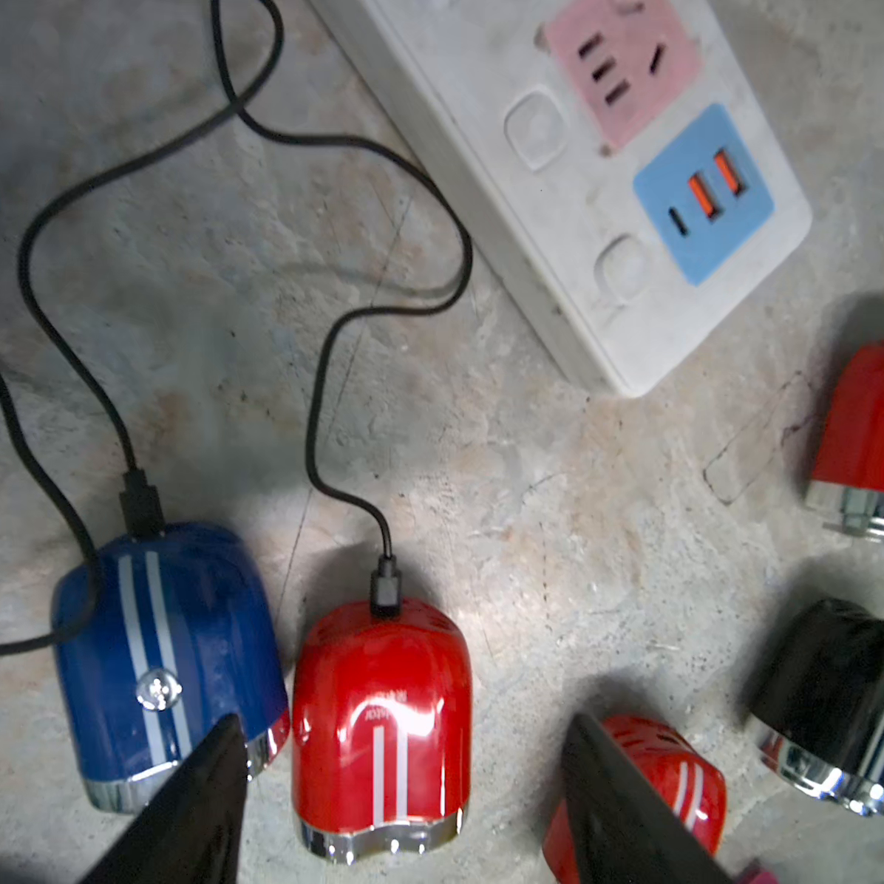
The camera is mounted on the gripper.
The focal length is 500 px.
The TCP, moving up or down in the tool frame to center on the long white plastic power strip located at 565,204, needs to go 8.3 centimeters up.
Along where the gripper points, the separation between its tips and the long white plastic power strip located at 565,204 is 8.4 centimeters.
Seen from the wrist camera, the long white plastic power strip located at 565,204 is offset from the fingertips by 4.3 centimeters right.
